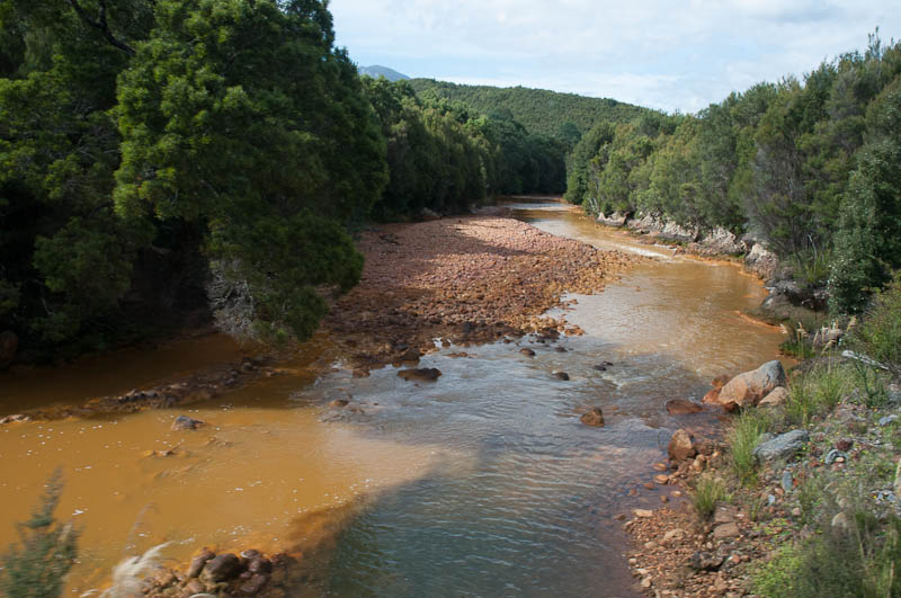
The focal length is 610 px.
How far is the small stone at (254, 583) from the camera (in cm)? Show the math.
Edge pixels: (244, 595), (266, 574)
True span ≈ 30.7 cm
Apparent span = √((266 - 244)² + (595 - 574)²) = 30 px
Depth = focal length · true span / apparent span = 610 · 30.7 / 30 = 624.2 cm
